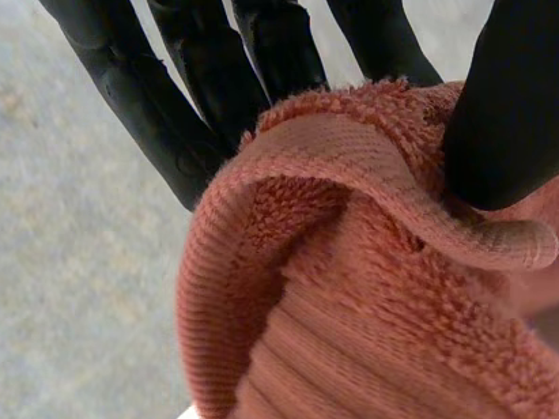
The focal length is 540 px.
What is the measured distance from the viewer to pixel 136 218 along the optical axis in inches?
25.84

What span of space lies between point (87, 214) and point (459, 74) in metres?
0.568

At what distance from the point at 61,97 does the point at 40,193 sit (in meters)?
0.110

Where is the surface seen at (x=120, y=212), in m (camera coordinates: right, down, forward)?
(-0.185, 0.004, 0.650)

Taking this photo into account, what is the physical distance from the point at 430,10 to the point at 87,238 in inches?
22.47

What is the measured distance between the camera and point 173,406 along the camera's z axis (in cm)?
68.6

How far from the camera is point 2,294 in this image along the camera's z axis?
0.618 metres

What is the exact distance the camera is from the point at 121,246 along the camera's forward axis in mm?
653

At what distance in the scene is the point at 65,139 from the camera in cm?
62.6

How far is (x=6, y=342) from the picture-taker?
0.623 meters

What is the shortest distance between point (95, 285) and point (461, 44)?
62.2cm

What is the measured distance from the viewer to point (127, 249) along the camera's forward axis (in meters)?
0.656

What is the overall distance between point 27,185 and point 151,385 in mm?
277

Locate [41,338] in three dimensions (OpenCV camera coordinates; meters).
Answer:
(-0.268, 0.146, 0.634)

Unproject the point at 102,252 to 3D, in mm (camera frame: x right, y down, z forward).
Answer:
(-204, 50, 648)

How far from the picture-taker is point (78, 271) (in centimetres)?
64.1

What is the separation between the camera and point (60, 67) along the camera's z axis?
61.8 centimetres

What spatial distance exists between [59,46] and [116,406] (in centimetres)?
42.2
